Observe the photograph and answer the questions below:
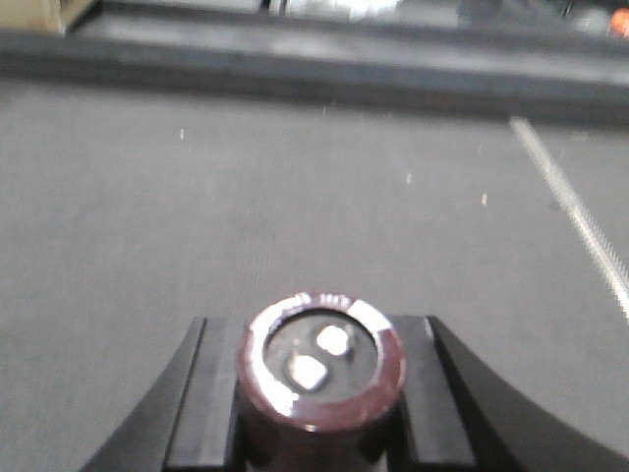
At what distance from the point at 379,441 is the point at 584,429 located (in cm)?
38.9

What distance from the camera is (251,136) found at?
2.170 ft

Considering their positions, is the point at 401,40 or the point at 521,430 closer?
the point at 521,430

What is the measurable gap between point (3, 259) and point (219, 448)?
484 mm

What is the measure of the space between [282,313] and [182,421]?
0.086 ft

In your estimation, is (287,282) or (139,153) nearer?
(287,282)

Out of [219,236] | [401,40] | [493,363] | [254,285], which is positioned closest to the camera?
[493,363]

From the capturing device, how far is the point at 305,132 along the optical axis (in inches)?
26.76

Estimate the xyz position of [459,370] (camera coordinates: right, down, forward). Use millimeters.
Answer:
(26, 27, 88)

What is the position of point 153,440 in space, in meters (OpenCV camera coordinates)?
(-0.024, 0.033, 0.073)

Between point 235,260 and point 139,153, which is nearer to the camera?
point 235,260

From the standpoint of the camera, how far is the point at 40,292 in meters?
0.441

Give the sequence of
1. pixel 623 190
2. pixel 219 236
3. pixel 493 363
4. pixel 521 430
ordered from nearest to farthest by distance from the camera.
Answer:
pixel 521 430 → pixel 493 363 → pixel 219 236 → pixel 623 190

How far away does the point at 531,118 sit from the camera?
75.4 centimetres

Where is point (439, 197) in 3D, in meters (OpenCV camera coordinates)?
(0.155, -0.029, 0.594)

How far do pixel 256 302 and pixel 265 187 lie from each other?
6.84 inches

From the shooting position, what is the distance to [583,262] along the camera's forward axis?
53.1 centimetres

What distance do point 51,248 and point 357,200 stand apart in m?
0.330

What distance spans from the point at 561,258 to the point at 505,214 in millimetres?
79

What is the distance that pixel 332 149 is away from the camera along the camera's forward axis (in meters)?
0.652

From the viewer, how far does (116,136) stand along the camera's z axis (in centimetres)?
63.3

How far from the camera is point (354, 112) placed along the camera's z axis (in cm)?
73.4

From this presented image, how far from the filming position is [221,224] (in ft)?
1.730
